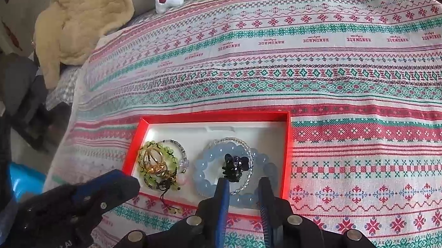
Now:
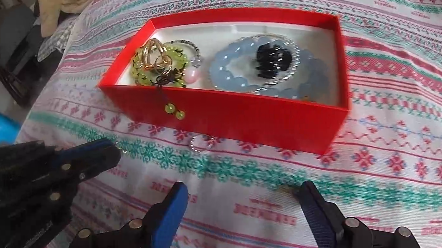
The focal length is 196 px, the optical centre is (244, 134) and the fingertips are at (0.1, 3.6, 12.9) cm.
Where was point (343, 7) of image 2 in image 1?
[314, 57]
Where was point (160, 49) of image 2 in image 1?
[157, 154]
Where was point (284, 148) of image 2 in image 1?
[255, 221]
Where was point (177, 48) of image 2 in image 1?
[169, 149]
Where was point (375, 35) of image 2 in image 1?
[343, 90]
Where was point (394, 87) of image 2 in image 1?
[354, 152]
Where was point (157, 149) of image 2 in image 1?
[170, 223]
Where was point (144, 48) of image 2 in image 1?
[144, 149]
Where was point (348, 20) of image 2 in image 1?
[317, 75]
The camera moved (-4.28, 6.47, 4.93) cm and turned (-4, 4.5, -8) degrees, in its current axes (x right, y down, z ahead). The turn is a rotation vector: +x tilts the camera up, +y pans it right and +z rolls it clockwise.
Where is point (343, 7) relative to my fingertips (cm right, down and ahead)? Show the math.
Same point in image 1: (314, 57)
Lens distortion: too large to triangulate
Depth ≈ 20.7 cm
Right of the camera ≈ 14.0 cm
Down from the camera ≈ -18.0 cm
From the fingertips = (right, down, depth) - fingertips = (14.0, -18.0, 20.7) - (0.1, 3.6, 12.9) = (13.9, -21.6, 7.8) cm
Between the fingers? no
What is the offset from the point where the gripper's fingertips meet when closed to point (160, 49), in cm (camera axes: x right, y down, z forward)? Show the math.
Same point in image 1: (157, 154)
Lens distortion: too large to triangulate
Depth ≈ 14.5 cm
Right of the camera ≈ -7.1 cm
Down from the camera ≈ -7.2 cm
From the fingertips = (right, down, depth) - fingertips = (-7.1, -7.2, 14.5) - (0.1, 3.6, 12.9) = (-7.2, -10.8, 1.6) cm
Between the fingers? no
